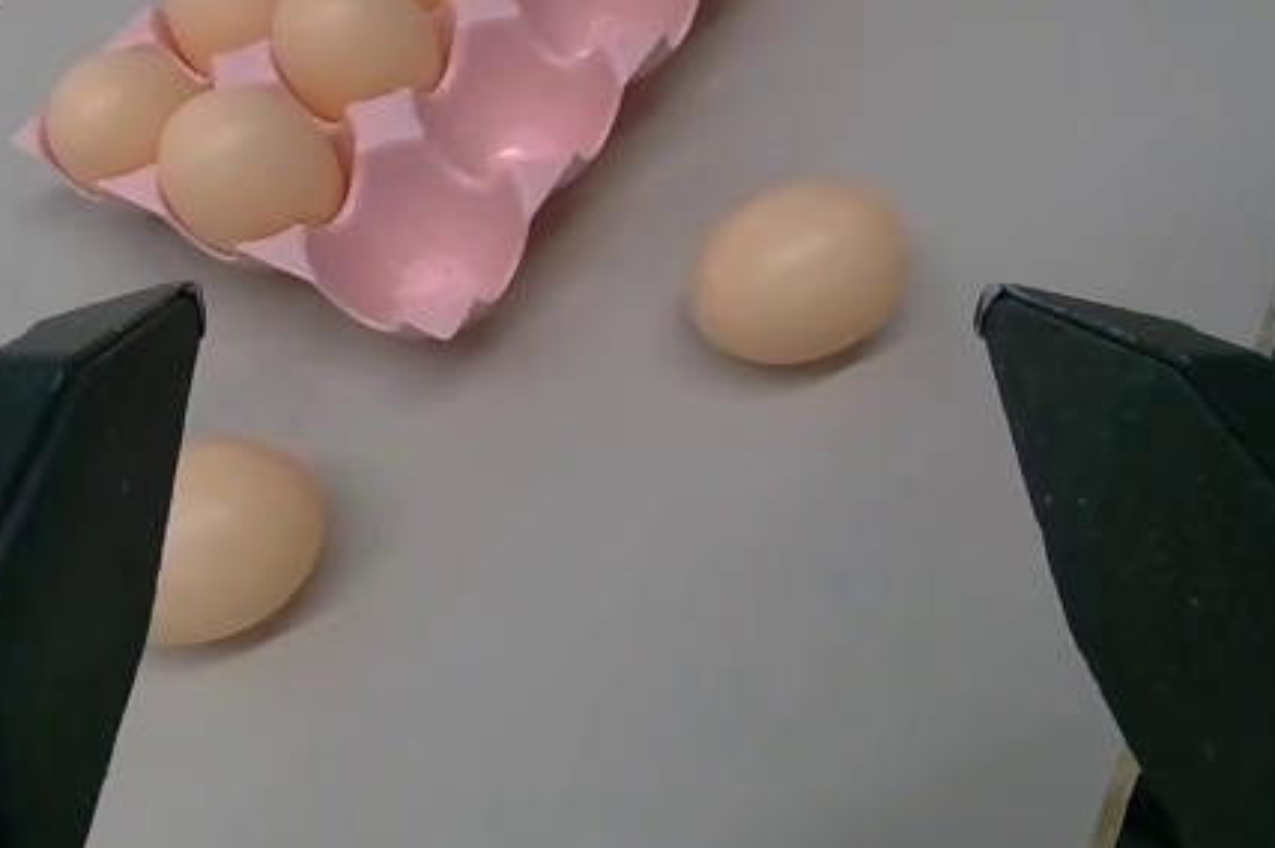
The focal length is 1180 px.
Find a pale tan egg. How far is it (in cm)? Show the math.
Location: (246, 162)
Edges: (160, 184), (328, 142)
Span in pixels = √((328 - 160)² + (184 - 142)²) = 173 px
Real span ≈ 3.9 cm
Depth = focal length × real span / span in pixels = 1180 × 3.9 / 173 = 26.6 cm
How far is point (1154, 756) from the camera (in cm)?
7.9
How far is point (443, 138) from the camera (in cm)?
28.3
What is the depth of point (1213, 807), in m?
0.073
